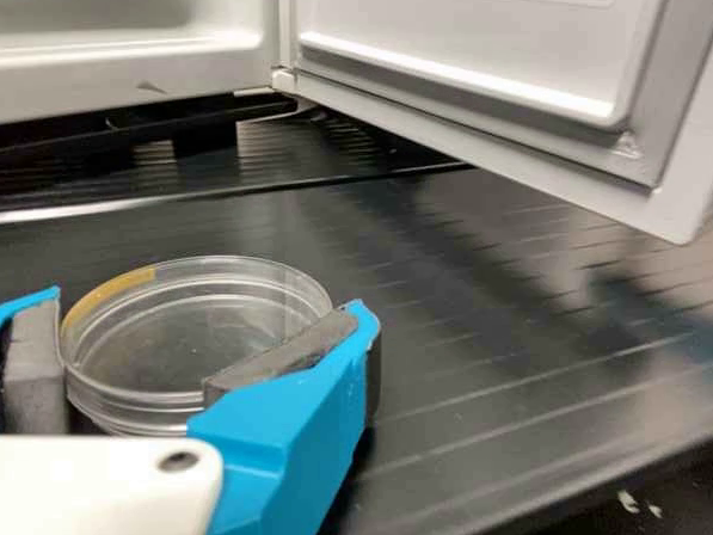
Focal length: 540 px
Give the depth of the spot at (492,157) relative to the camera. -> 279 mm or so.
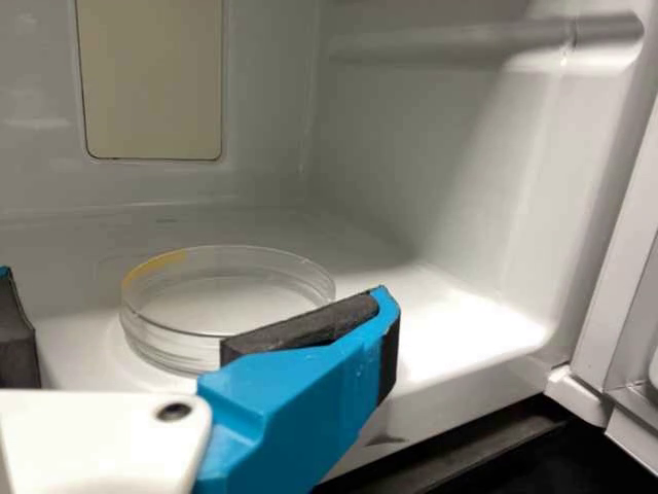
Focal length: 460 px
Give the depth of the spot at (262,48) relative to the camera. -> 392 mm or so.
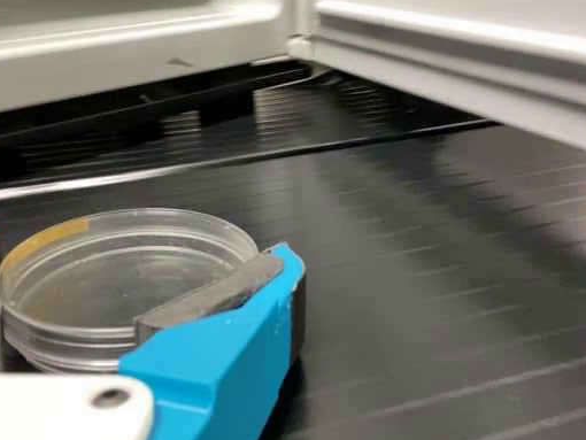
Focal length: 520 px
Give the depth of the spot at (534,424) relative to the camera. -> 147 mm or so.
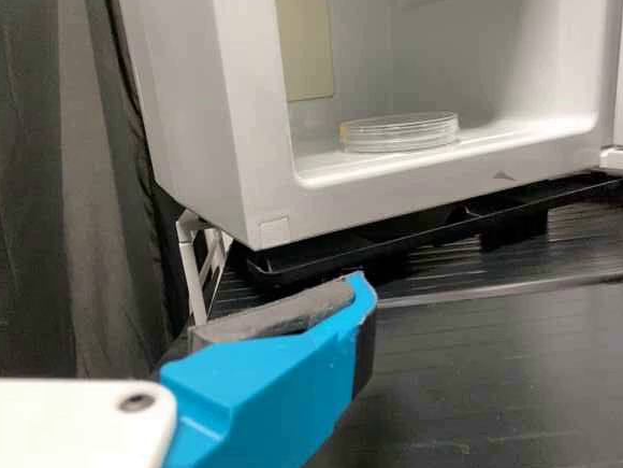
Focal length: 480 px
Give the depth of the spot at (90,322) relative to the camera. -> 866 mm or so.
